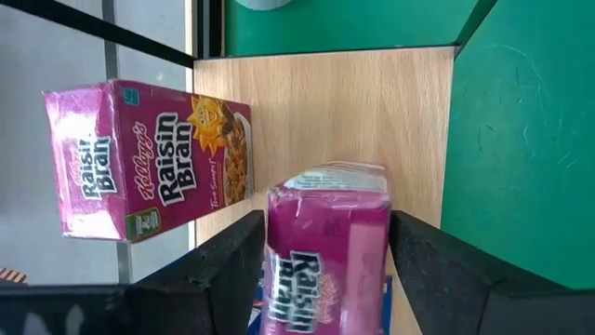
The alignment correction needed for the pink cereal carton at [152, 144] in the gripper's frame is 8.1 centimetres to the left and 1.8 centimetres up.
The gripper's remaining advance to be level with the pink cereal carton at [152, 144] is 4.3 centimetres.
